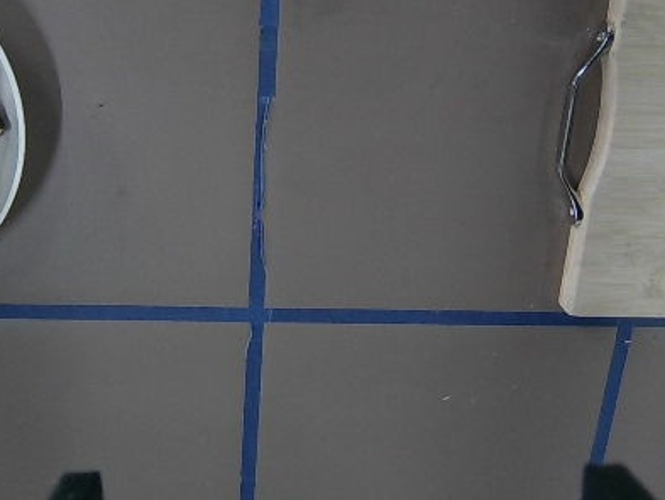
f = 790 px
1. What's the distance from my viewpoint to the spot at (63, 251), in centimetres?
~45.8 cm
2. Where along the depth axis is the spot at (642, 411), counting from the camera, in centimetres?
~54.6 cm
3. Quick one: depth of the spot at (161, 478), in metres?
~0.525 m
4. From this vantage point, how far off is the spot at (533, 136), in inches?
~18.3 in
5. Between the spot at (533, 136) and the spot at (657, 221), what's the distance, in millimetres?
~89 mm
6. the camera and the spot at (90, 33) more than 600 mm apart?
No
